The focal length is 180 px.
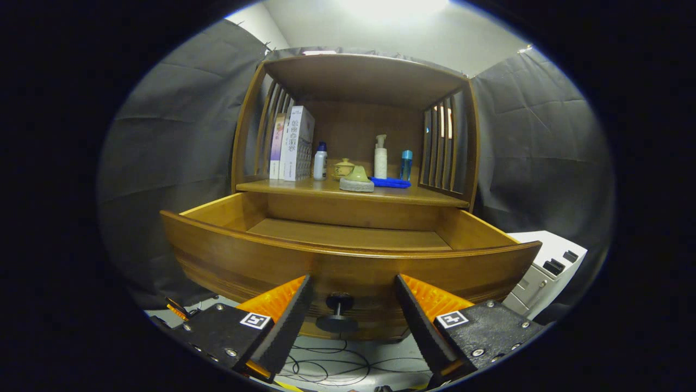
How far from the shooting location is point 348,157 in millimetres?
661

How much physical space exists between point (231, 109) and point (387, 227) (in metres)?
1.102

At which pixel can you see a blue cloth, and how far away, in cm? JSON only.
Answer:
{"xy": [390, 183], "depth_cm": 52.1}

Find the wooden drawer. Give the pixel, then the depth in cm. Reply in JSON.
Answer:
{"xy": [348, 261], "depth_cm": 13.6}

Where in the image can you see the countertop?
[424,195]

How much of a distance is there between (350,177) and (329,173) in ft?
1.018

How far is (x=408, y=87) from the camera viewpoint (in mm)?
424

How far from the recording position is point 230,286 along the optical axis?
14.9 cm

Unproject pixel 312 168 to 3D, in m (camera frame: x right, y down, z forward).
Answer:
(-0.147, -0.146, 0.631)

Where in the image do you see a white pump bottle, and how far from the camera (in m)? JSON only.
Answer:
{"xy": [380, 158], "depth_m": 0.581}

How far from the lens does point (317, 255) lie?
13.6 centimetres

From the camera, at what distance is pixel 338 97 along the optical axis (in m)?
0.566

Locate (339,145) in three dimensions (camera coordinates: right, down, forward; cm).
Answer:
(-4.9, -25.3, 65.0)

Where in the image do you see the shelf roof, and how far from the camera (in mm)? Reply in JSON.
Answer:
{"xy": [364, 79], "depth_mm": 403}

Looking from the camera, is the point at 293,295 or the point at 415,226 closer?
the point at 293,295

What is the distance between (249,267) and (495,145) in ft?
4.313

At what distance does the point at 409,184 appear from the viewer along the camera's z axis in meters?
0.541

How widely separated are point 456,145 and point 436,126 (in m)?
0.160

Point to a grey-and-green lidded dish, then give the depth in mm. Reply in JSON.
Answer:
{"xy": [357, 180], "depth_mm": 367}

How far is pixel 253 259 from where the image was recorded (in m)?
0.139

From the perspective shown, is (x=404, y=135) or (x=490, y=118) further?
(x=490, y=118)

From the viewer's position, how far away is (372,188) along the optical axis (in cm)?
37.4

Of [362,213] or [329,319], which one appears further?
[362,213]
